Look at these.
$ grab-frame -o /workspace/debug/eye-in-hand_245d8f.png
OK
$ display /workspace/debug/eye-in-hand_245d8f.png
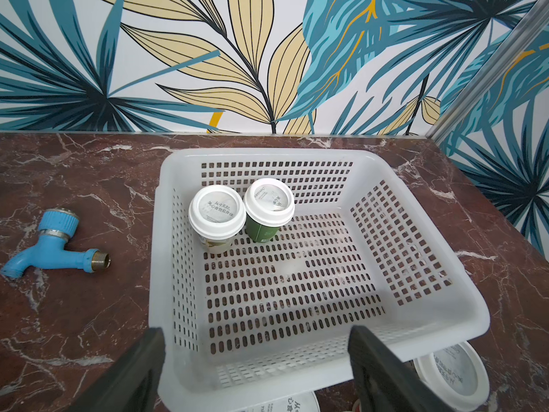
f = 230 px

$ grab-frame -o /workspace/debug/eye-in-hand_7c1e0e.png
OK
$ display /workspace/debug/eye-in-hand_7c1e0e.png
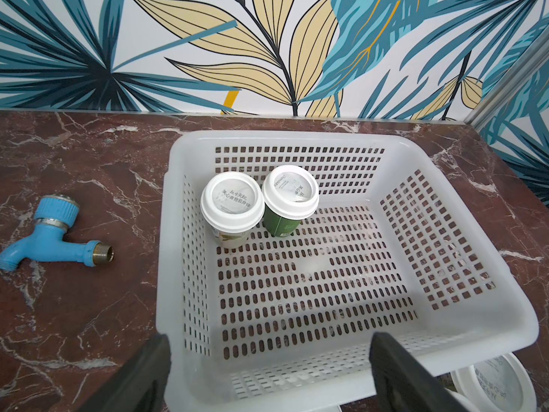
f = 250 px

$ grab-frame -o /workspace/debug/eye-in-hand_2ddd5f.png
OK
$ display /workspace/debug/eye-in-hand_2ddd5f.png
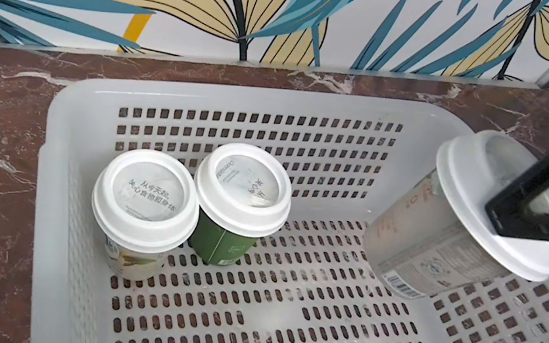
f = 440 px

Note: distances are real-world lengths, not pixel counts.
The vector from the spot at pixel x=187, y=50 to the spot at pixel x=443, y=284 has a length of 40.5 centimeters.
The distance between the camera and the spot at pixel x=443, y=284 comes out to 26.3 centimeters.
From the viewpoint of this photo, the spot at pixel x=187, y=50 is 55.6 centimeters away.
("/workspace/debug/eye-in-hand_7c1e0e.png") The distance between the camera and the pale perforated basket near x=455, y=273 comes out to 31.6 centimeters.
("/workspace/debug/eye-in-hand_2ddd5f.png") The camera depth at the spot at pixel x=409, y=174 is 44.9 centimeters.
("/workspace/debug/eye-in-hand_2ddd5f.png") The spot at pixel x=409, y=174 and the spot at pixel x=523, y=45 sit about 43.8 centimeters from each other.
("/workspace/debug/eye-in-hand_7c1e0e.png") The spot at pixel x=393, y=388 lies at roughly 8.2 centimeters from the camera.
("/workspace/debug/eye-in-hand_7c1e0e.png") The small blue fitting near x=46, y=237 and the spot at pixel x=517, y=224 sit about 75.1 centimeters from each other.
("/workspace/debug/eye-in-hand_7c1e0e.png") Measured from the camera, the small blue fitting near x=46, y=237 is 27.2 centimeters away.
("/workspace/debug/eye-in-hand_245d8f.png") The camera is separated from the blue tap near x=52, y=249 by 25.9 centimeters.
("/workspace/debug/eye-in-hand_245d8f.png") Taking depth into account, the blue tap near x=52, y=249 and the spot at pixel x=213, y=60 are 37.7 centimeters apart.
